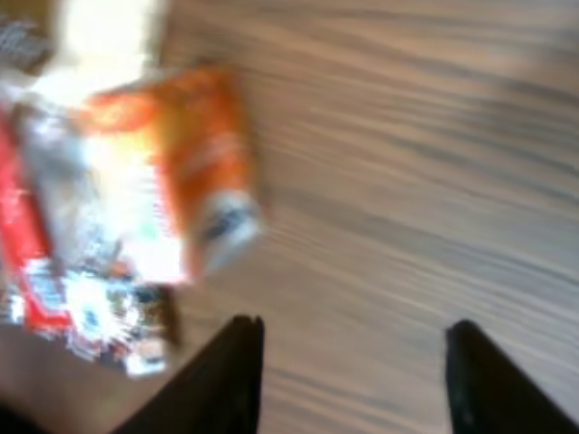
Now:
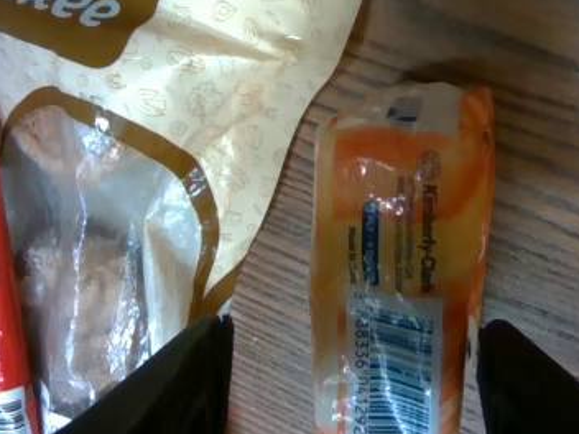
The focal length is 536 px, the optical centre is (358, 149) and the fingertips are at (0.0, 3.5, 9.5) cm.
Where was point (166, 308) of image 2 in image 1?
[100, 206]
